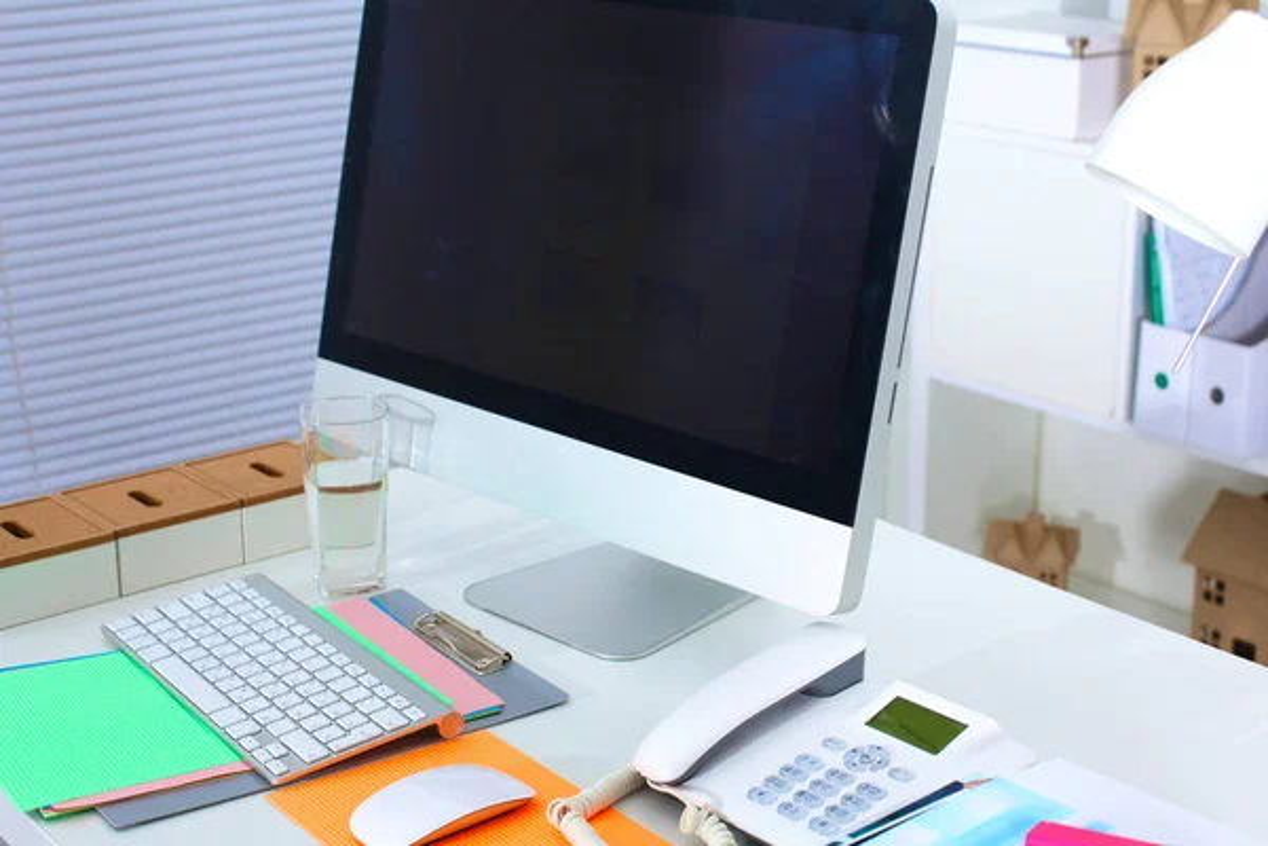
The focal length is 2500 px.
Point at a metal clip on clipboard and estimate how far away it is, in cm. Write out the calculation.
Position in the image: (461, 644)
Edge pixels: (415, 620), (506, 665)
Apparent size = sqrt((506 - 415)^2 + (665 - 620)^2) = 102 px
True size ≈ 7.5 cm
Distance = focal length * true size / apparent size = 2500 * 7.5 / 102 = 183.8 cm
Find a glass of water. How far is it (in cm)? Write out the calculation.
Position in the image: (347, 491)
Edge pixels: (343, 398), (351, 595)
Apparent size = sqrt((351 - 343)^2 + (595 - 398)^2) = 197 px
True size ≈ 15.4 cm
Distance = focal length * true size / apparent size = 2500 * 15.4 / 197 = 195.4 cm
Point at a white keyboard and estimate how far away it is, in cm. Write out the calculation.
Position in the image: (273, 677)
Edge pixels: (113, 622), (421, 728)
Apparent size = sqrt((421 - 113)^2 + (728 - 622)^2) = 326 px
True size ≈ 23.4 cm
Distance = focal length * true size / apparent size = 2500 * 23.4 / 326 = 179.4 cm
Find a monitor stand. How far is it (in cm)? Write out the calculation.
Position in the image: (607, 601)
Edge pixels: (465, 595), (751, 599)
Apparent size = sqrt((751 - 465)^2 + (599 - 595)^2) = 286 px
True size ≈ 22.2 cm
Distance = focal length * true size / apparent size = 2500 * 22.2 / 286 = 194.1 cm
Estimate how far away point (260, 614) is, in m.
1.88
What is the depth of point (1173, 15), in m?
2.62
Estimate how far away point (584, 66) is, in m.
1.85
